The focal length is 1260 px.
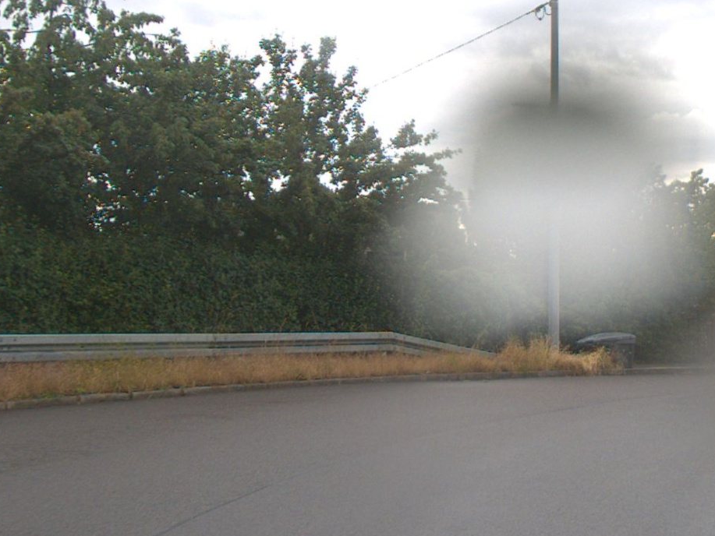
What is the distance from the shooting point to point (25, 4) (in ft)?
69.2

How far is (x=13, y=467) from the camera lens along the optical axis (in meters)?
9.70

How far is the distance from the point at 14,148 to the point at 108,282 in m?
3.33

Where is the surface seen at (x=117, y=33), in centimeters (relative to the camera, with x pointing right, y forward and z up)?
(-433, 2299, 403)

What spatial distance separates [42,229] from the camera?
19.5 m

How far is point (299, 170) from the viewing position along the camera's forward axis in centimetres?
2513

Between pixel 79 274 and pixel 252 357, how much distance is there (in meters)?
3.00

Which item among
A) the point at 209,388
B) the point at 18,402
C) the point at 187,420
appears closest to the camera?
the point at 187,420

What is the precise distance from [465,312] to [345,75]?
18.7 feet

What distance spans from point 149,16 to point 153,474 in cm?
1516

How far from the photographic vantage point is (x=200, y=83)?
22.7m

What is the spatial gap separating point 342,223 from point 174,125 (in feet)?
15.6

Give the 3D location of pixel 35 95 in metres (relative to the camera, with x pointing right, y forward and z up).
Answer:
(-4.66, 18.54, 2.39)

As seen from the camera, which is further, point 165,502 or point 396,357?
point 396,357

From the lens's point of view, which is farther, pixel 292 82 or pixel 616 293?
pixel 616 293

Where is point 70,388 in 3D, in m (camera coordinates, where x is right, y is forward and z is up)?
(-3.37, 15.07, -1.35)

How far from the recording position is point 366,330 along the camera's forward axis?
78.3 feet

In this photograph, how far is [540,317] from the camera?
92.0 ft

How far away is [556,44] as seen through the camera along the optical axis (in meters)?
25.1

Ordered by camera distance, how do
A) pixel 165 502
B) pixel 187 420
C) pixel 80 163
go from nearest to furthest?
pixel 165 502
pixel 187 420
pixel 80 163

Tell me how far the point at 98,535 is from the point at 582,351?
18.6 meters

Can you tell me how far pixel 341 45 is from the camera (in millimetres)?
24397

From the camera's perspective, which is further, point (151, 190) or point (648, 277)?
point (648, 277)
